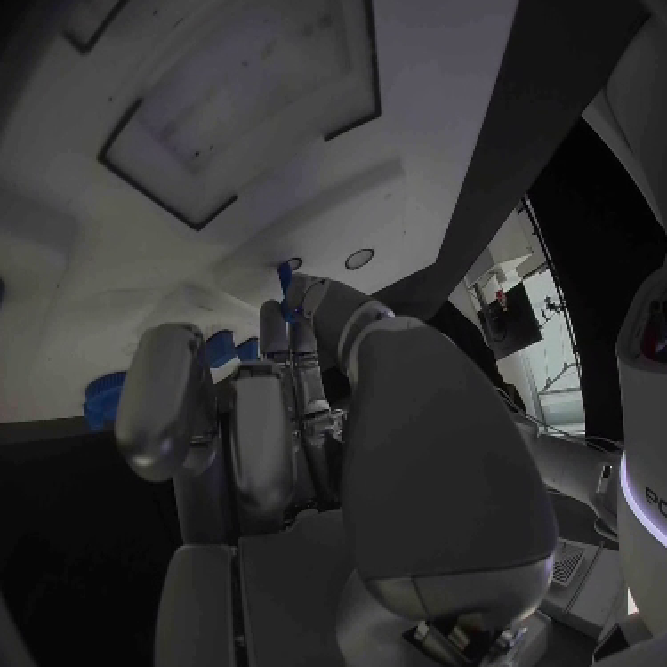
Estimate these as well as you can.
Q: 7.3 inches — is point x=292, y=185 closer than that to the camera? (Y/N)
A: Y
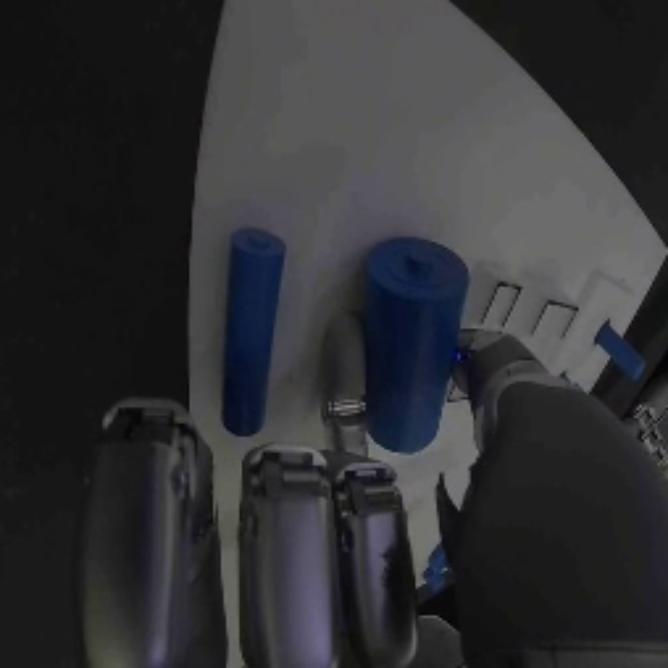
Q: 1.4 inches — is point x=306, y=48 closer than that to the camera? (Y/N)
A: N
